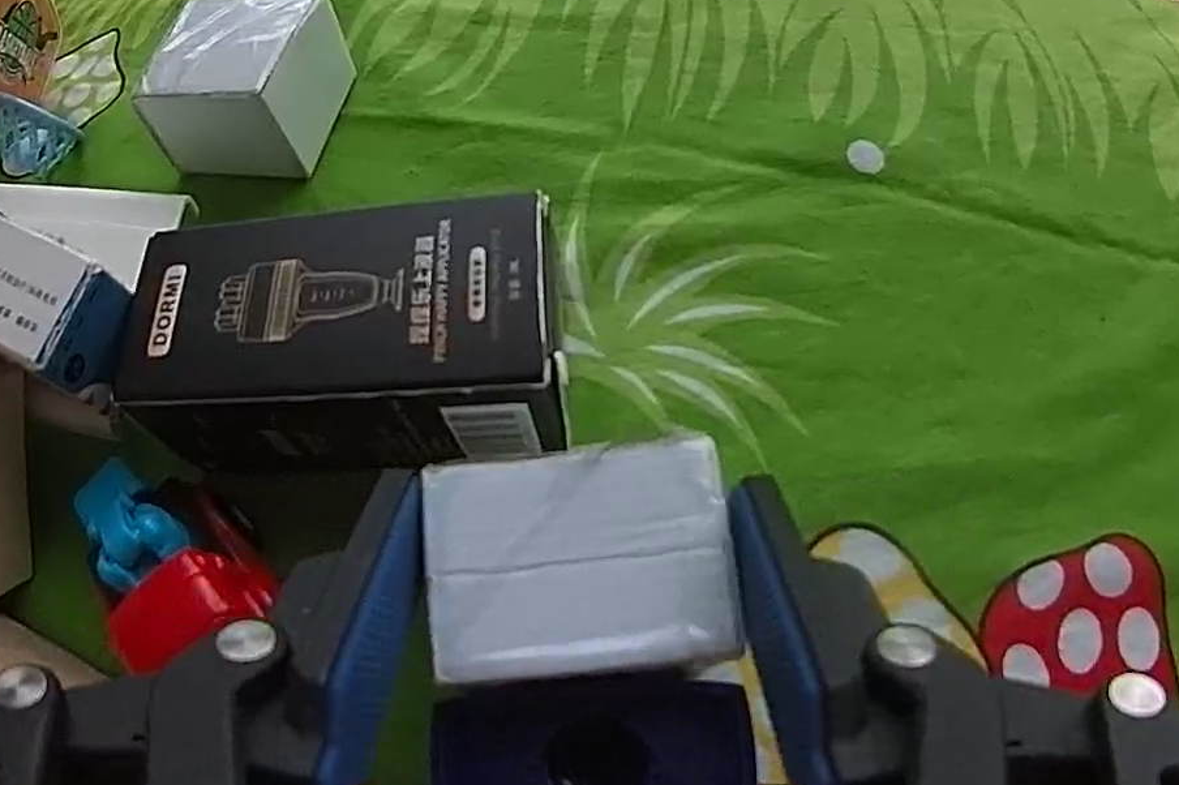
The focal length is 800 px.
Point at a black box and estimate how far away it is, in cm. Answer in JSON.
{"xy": [398, 331], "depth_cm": 13.2}
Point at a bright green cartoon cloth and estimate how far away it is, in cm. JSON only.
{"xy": [1042, 114], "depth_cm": 20.1}
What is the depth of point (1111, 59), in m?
0.214
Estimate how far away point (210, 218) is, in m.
0.198
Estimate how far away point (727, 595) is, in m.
0.106
